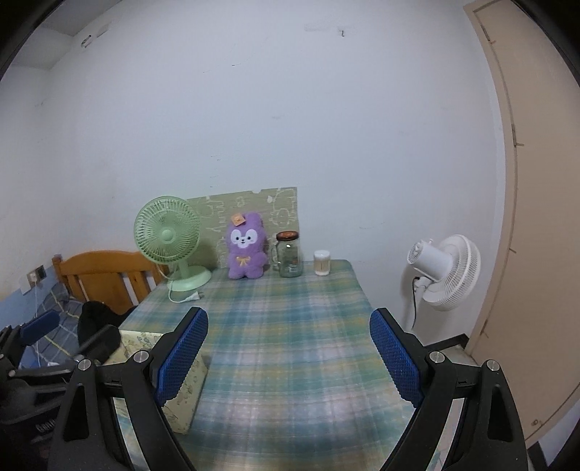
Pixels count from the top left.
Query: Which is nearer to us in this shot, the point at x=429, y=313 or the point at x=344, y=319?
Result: The point at x=344, y=319
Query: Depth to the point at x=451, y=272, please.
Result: 61.1 centimeters
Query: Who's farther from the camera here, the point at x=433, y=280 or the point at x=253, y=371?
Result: The point at x=433, y=280
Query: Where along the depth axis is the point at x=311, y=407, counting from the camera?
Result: 29.4 centimeters
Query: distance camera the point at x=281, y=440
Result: 23.8 centimeters
